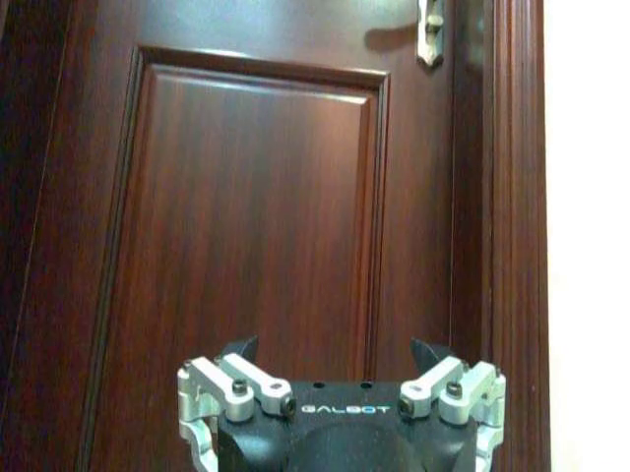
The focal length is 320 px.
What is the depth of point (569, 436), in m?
0.397
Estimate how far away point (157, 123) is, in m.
0.534
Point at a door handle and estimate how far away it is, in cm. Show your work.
Pixel: (429, 49)
Opposite edges: (418, 33), (443, 34)
Span in the image = √((443 - 418)² + (34 - 33)²) = 25 px
Physical span ≈ 4.4 cm
Distance from the camera = focal length · physical span / span in the image = 320 · 4.4 / 25 = 56.3 cm
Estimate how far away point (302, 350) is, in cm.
50.4
